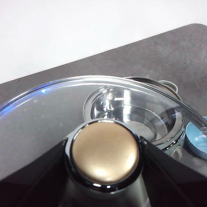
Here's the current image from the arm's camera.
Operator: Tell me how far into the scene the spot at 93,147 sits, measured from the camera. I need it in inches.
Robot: approx. 4.0 in
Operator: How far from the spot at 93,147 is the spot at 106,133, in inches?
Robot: approx. 0.4 in
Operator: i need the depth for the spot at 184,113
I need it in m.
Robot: approx. 0.188 m
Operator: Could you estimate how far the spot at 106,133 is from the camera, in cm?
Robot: approx. 10.9 cm
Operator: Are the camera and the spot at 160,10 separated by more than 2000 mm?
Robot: no
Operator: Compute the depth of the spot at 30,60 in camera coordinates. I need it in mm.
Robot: approx. 819 mm
